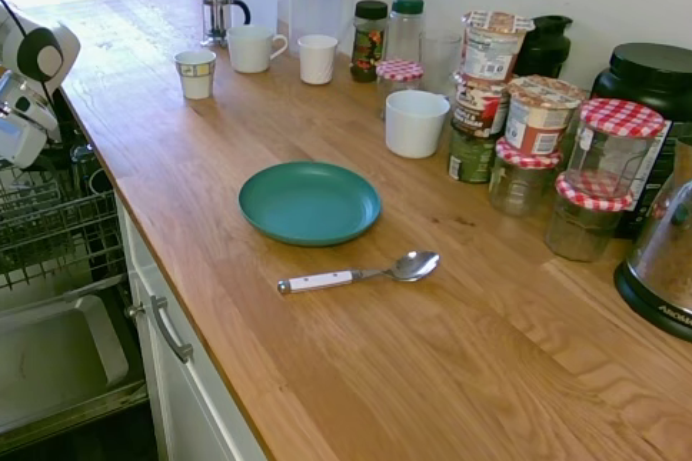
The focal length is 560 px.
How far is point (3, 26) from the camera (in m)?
0.878
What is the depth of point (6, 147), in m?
0.930
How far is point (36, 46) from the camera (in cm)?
88.7
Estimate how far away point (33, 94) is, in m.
0.969
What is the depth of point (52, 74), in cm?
95.4
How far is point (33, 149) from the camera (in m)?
0.942
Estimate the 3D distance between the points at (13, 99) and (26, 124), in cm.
5.9
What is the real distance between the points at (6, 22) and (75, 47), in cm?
14.3
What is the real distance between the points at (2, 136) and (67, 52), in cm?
18.7
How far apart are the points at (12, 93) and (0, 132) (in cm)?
6.9
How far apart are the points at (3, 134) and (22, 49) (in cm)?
15.9
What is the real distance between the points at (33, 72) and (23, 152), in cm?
13.3
